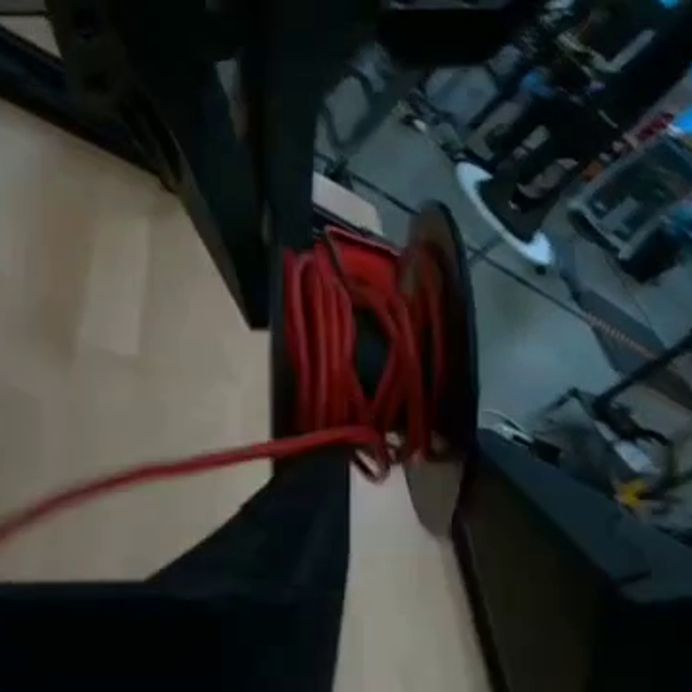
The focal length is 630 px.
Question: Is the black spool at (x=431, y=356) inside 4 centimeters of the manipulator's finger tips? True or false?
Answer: true

